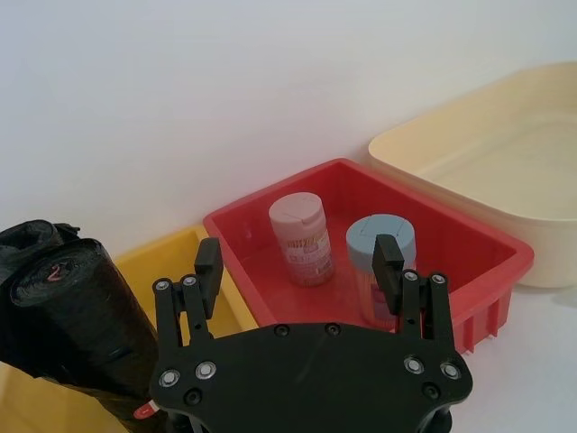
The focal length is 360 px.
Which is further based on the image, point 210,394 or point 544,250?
point 544,250

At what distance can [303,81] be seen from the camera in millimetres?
395

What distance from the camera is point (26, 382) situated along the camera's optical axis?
284 millimetres

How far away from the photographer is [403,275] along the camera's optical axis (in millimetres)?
151

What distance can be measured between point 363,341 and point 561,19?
0.674m

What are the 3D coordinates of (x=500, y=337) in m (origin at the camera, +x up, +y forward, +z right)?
(-0.098, 0.287, 0.174)

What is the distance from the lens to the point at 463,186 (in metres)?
0.486

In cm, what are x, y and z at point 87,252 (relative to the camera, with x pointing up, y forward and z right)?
(-1.7, 18.0, -10.2)

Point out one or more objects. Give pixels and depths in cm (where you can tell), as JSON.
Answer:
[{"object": "garbage bag", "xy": [86, 316], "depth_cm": 17.0}, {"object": "looser black roll", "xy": [27, 236]}]

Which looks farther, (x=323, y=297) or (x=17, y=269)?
(x=323, y=297)

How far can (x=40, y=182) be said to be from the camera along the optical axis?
303 millimetres

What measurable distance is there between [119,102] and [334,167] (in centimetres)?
24.8

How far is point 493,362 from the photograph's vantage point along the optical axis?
271mm

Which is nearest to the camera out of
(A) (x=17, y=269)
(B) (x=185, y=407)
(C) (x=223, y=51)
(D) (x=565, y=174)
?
(B) (x=185, y=407)

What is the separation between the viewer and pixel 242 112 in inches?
14.69

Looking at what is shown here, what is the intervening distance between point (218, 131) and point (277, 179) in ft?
0.294

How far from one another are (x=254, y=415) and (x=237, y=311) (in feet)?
0.549

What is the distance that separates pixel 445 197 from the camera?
1.075ft
